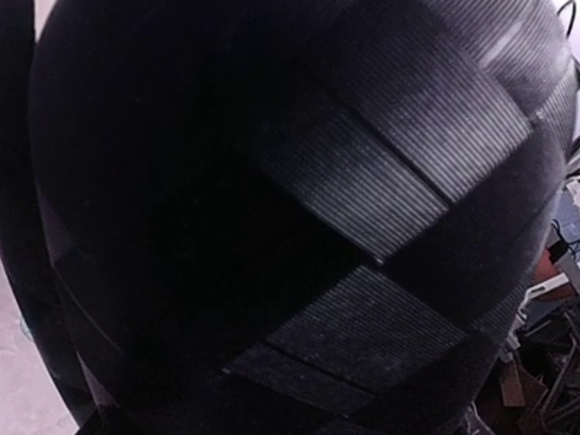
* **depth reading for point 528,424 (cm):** 277
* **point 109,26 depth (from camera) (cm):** 4
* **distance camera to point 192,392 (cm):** 6
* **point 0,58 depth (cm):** 6
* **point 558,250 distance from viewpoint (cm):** 80
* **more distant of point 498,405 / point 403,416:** point 498,405
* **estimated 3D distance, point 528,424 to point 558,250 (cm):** 253
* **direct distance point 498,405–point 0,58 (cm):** 321
